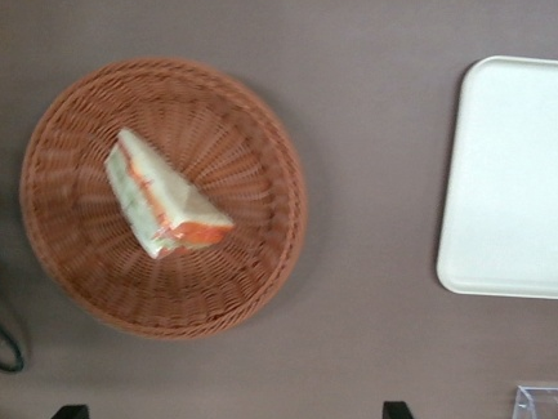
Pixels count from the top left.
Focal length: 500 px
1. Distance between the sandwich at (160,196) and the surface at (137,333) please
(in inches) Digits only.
7.0
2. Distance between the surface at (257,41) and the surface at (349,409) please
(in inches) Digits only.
17.9
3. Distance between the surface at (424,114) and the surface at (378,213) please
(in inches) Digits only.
4.7
